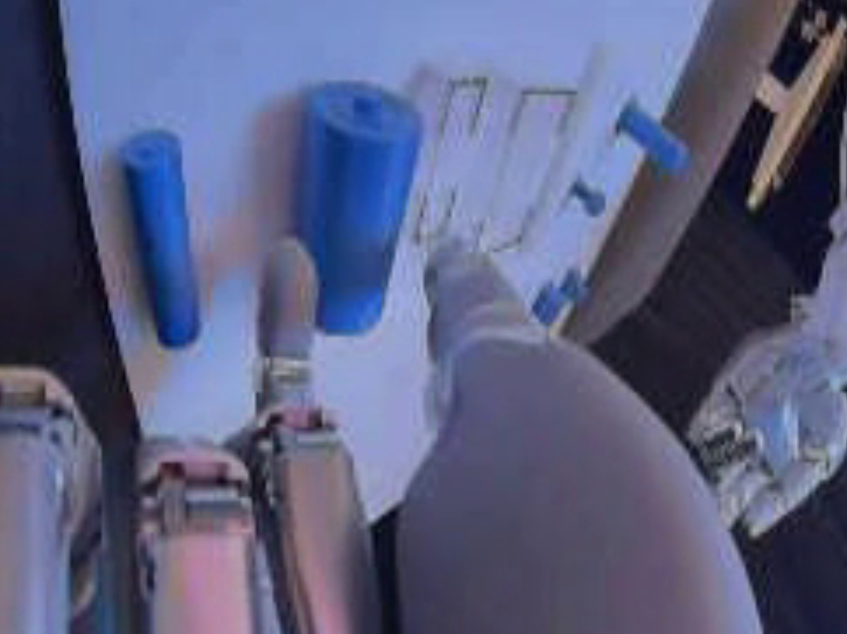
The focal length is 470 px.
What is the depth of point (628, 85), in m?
0.24
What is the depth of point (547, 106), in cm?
17.5
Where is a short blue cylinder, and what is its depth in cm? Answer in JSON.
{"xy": [362, 145], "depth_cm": 11.4}
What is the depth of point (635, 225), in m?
0.43
